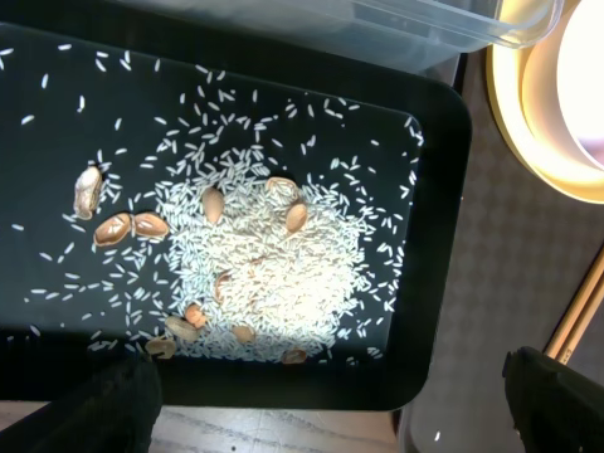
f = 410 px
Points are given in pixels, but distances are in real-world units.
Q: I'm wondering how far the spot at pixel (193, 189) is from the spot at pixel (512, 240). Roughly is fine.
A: About 21 cm.
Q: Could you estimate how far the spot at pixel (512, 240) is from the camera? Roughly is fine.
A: About 28 cm.
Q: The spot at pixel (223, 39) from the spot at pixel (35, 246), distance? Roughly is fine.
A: About 15 cm.
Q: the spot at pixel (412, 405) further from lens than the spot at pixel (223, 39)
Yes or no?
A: Yes.
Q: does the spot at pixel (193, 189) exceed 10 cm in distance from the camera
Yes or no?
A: Yes.
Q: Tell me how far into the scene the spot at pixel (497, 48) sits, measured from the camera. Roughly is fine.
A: About 25 cm.
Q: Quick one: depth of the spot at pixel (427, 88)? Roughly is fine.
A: About 22 cm.
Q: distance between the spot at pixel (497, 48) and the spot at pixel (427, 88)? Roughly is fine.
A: About 7 cm.
